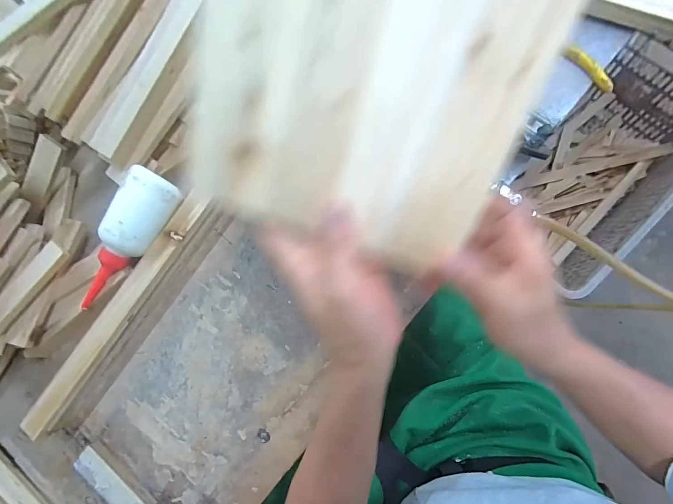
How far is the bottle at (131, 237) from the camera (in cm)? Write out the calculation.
Opposite edges: (160, 176), (80, 309)
Real size ~ 18.1 cm
Apparent size = sqrt((160 - 80)**2 + (309 - 176)**2) = 155 px
Focal length ~ 340 px
Depth = focal length * real size / apparent size = 340 * 18.1 / 155 = 39.7 cm
